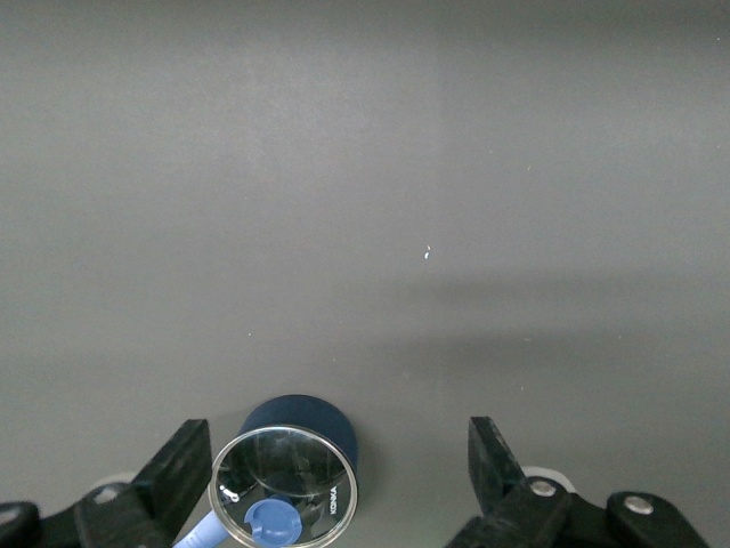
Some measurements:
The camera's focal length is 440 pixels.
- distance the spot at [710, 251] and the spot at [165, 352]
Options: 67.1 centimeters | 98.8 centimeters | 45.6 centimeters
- 67.1 centimeters
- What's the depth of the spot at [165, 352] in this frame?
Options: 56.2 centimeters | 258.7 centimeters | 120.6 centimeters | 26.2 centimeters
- 56.2 centimeters
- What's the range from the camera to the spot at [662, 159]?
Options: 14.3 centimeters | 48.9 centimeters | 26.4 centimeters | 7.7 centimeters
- 48.9 centimeters
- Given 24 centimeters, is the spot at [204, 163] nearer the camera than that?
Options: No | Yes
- No
